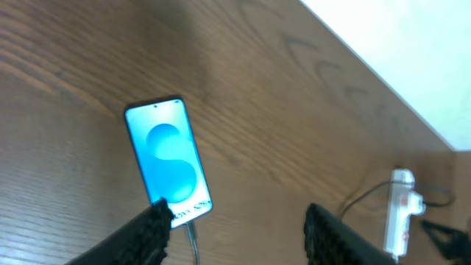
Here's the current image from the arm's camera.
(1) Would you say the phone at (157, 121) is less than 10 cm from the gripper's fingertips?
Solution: nope
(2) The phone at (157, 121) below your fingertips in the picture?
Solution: nope
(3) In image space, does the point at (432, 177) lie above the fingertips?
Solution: yep
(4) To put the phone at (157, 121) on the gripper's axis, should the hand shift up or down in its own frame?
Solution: down
